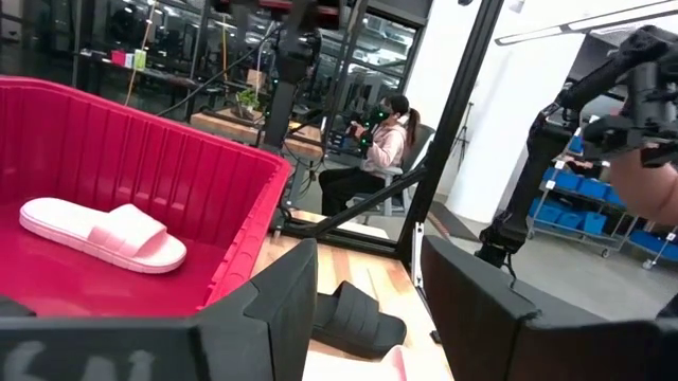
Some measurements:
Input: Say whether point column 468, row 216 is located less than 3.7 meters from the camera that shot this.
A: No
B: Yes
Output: A
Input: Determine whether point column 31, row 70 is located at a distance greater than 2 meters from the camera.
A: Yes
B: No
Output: A
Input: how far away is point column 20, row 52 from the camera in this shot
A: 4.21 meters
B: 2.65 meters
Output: A
